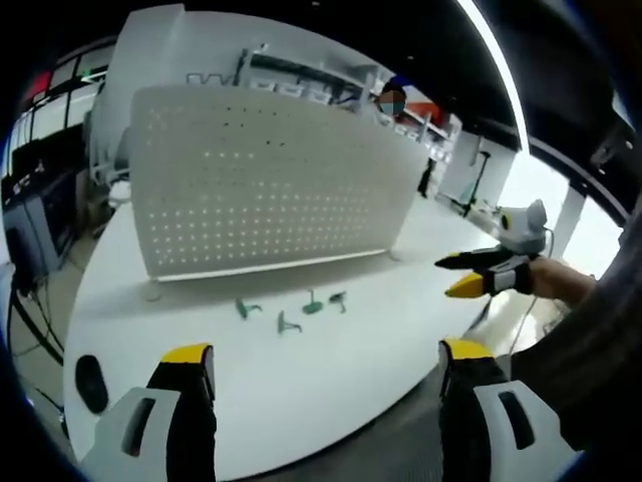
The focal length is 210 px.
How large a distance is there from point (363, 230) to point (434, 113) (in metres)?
4.776

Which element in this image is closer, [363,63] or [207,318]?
[207,318]

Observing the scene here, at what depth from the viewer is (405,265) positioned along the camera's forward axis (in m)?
0.657

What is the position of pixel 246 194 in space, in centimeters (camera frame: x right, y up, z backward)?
(-14.0, 9.3, -35.9)

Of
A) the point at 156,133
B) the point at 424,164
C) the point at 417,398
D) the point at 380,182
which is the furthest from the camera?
the point at 424,164

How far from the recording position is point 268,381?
0.867 feet

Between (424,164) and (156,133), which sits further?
(424,164)

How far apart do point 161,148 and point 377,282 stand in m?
0.562

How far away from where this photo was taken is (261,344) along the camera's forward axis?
31.6 centimetres

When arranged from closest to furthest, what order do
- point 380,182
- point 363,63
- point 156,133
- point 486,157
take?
point 156,133 → point 380,182 → point 486,157 → point 363,63

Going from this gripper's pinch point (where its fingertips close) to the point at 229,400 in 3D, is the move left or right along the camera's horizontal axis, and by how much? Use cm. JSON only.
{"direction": "left", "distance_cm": 13.0}

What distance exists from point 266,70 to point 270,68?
58 millimetres

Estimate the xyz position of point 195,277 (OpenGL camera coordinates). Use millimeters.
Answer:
(-273, -68, -391)

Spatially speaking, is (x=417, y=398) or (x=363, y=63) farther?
(x=363, y=63)

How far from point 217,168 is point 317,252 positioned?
318mm

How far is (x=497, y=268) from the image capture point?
0.203 m

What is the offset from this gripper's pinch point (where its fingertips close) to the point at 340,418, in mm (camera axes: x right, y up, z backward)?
(27, -200, -111)

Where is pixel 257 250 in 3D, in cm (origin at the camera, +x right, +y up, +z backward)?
(-14.3, -1.0, -44.2)

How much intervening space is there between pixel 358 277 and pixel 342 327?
179 mm

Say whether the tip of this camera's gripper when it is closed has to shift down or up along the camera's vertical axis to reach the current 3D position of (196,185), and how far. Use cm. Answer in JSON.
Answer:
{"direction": "up", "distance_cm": 15.1}

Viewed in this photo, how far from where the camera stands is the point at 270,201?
393 mm

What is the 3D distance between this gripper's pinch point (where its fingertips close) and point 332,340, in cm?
26.6

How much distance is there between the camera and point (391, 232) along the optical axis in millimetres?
661

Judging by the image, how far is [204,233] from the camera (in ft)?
1.165

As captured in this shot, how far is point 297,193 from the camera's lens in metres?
0.413

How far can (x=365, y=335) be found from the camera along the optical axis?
1.263 feet

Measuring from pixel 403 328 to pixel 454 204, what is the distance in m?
2.268
